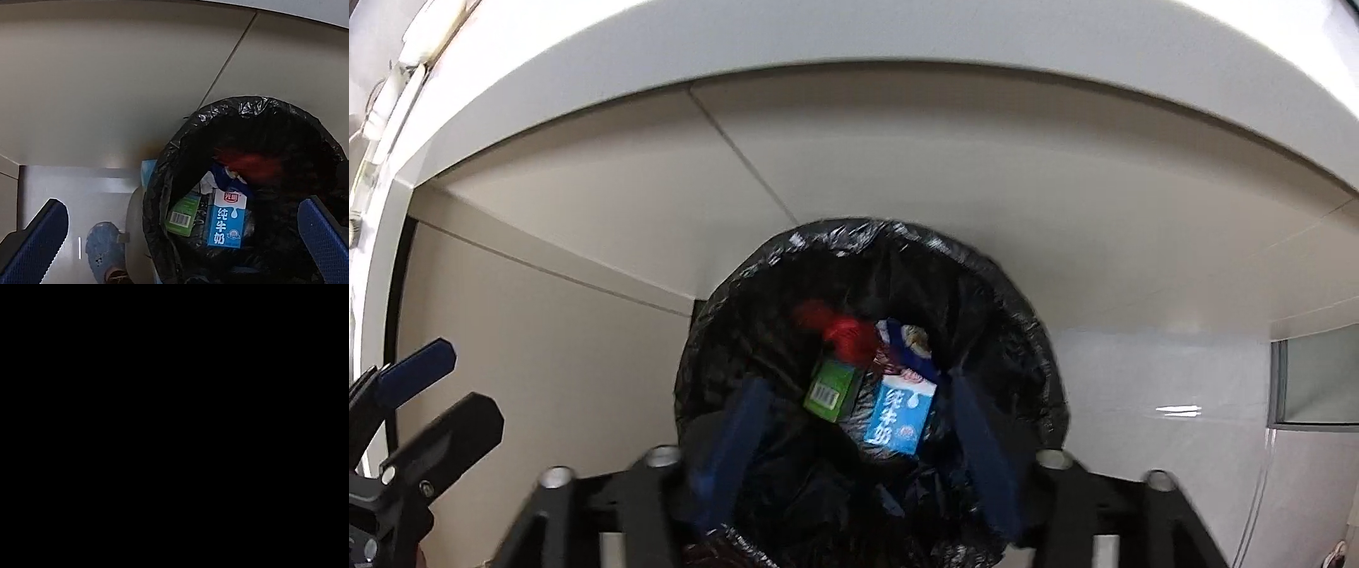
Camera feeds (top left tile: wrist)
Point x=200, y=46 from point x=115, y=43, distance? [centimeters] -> 7.3
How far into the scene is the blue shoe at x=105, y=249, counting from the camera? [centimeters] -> 82.6
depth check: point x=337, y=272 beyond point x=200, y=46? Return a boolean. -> false
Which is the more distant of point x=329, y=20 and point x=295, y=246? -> point x=295, y=246
